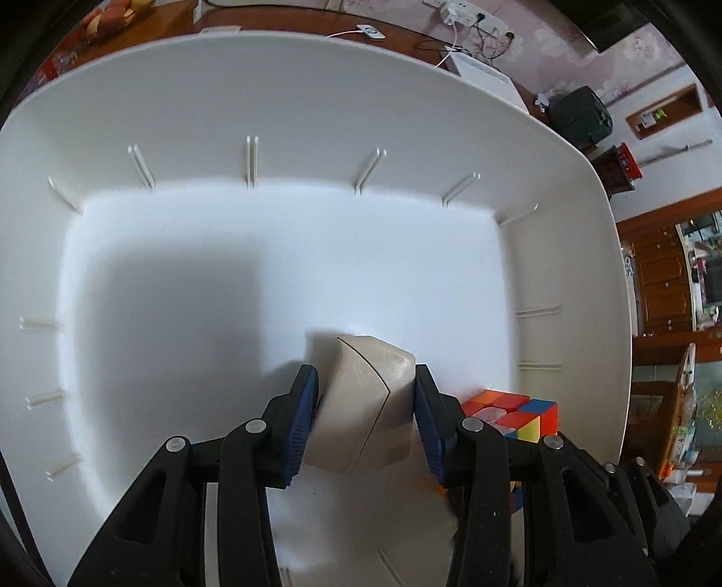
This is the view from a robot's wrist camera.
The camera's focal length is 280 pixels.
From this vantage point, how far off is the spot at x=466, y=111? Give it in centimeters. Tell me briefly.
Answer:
In this image, the depth of the spot at x=466, y=111 is roughly 9.2 cm.
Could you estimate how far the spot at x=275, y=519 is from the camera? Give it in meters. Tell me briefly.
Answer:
The camera is separated from the spot at x=275, y=519 by 0.116 m.
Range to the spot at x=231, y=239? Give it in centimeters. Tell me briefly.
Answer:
The spot at x=231, y=239 sits 12.8 cm from the camera.
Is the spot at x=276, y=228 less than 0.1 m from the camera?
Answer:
no
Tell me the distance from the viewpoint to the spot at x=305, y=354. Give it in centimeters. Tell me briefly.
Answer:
The spot at x=305, y=354 appears at a camera distance of 13.4 cm.
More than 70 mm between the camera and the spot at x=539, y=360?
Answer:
yes
